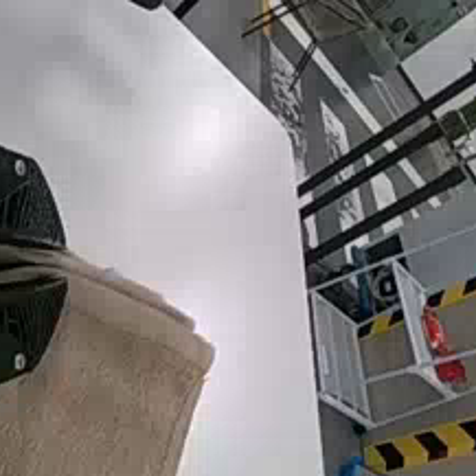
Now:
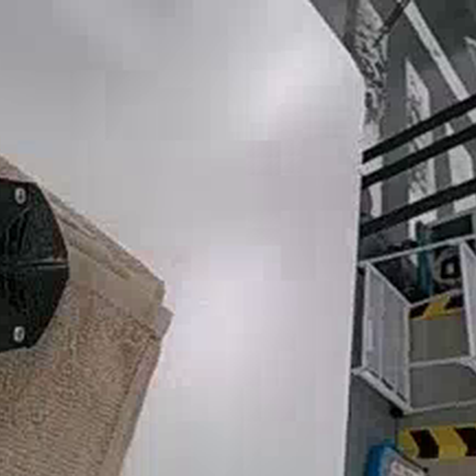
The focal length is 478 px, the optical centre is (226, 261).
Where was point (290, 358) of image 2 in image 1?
[266, 380]
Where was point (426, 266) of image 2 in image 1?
[366, 287]
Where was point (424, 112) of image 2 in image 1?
[343, 146]
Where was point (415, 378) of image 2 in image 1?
[372, 393]
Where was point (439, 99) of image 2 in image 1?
[355, 132]
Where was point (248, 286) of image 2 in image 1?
[225, 324]
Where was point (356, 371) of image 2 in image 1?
[319, 394]
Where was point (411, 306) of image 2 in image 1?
[358, 326]
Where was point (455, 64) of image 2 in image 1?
[363, 99]
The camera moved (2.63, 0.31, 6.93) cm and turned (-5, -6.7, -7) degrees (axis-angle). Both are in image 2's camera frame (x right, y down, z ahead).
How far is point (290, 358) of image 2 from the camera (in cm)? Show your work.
Same point in image 1: (266, 380)
Lens distortion: small
Corrected for the turn = (266, 380) rotated by (5, 6.7, 7) degrees = (309, 345)
Shift in x = 309 - 290 = 19 px
Pixels from centre = 309 - 226 = 83 px
Depth = (focal length * move right - pixels from centre * move ahead) / shift = (478 * 2.63 - 83 * 6.93) / 19 = (1257.14 - 575.19) / 19 = 681.95 / 19 = 35.9 cm
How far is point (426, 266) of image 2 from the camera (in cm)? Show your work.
Same point in image 1: (366, 287)
Lens distortion: small
Corrected for the turn = (366, 287) rotated by (5, 6.7, 7) degrees = (427, 267)
Shift in x = 427 - 426 = 1 px, too small to triangulate
Depth ≈ 239.0 cm
